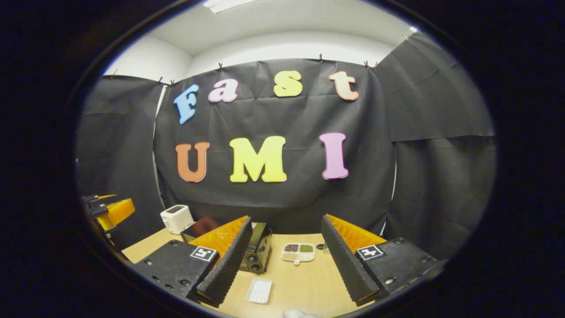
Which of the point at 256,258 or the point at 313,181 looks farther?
the point at 313,181

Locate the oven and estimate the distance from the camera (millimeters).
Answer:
(258, 252), 390 millimeters

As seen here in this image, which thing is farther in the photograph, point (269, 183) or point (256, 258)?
point (269, 183)

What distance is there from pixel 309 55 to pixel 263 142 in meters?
0.889

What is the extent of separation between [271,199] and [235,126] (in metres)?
0.564

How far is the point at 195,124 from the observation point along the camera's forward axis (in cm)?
84.1

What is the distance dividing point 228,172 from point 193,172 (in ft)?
0.942

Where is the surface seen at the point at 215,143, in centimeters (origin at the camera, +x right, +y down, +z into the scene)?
(-44.4, -13.6, 84.4)

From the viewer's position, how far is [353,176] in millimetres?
783

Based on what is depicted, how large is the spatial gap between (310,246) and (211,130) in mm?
980

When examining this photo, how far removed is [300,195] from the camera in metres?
0.801

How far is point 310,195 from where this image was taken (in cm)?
79.8

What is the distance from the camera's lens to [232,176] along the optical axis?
0.843m

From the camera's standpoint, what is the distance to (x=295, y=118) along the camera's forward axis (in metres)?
0.815

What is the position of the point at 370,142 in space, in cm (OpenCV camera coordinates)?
(54.8, -13.5, 76.4)

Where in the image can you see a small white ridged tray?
(259, 291)

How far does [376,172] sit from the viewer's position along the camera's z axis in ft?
2.489

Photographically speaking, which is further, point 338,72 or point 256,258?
point 338,72

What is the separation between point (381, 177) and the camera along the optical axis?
0.752 metres
